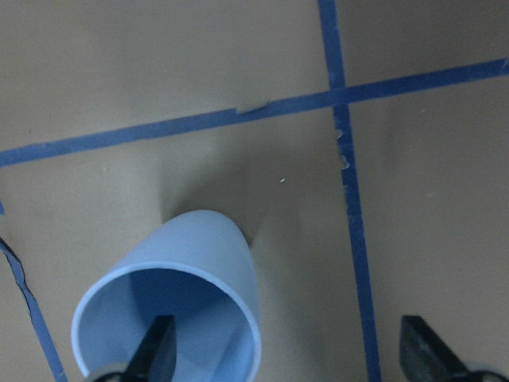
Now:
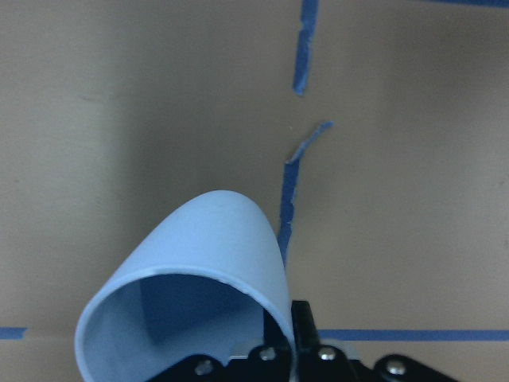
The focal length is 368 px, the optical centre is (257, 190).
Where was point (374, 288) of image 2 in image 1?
out of view
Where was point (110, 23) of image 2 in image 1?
out of view
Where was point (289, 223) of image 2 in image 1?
out of view
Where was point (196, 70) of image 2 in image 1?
out of view
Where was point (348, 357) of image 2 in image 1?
on the gripper
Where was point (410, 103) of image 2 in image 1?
out of view
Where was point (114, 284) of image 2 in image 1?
moved
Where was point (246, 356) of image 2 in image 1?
on the gripper
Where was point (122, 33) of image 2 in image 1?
out of view
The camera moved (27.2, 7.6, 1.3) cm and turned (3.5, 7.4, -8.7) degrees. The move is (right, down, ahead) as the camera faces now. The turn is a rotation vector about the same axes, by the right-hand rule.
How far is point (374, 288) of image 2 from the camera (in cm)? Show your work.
Match in image 1: out of view, so can't triangulate
Depth: about 26.8 cm
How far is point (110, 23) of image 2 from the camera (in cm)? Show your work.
Match in image 1: out of view, so can't triangulate
Depth: about 21.1 cm
